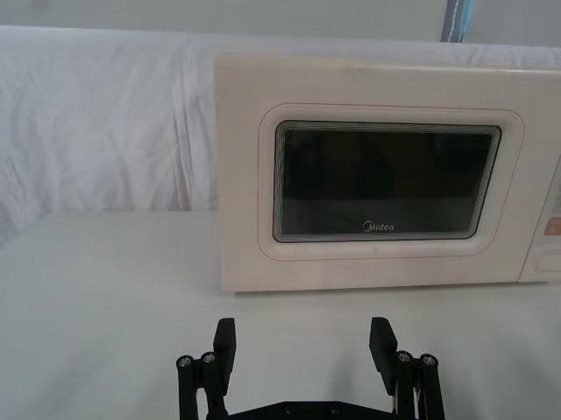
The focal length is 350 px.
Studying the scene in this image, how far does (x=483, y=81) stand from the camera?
313 millimetres

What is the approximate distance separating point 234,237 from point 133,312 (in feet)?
0.462

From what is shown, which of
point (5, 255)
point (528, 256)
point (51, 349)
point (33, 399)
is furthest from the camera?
point (5, 255)

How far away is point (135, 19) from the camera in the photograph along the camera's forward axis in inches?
31.50

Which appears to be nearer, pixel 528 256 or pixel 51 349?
pixel 51 349

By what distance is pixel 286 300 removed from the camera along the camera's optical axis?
1.259 ft

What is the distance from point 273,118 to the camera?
11.87 inches

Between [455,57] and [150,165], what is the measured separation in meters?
0.612

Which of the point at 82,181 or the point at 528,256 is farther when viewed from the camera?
the point at 82,181

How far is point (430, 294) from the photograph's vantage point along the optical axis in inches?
15.58

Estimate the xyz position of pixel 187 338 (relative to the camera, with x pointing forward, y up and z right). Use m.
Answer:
(0.335, -0.123, -0.093)

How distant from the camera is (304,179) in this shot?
334mm

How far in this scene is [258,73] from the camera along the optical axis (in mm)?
285

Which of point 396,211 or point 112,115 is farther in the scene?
point 112,115

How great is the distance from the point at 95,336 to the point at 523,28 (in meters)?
1.137

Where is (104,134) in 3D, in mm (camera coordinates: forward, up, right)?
(630, 140, -325)

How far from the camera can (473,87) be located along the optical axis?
1.029 ft

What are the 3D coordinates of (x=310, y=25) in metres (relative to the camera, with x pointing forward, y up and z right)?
(0.843, 0.453, 0.067)

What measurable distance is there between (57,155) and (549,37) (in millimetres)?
1187

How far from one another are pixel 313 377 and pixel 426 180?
218 mm

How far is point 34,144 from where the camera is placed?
2.048ft

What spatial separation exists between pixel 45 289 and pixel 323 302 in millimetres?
322

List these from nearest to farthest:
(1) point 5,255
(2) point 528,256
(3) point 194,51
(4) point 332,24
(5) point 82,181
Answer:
1. (2) point 528,256
2. (1) point 5,255
3. (3) point 194,51
4. (5) point 82,181
5. (4) point 332,24
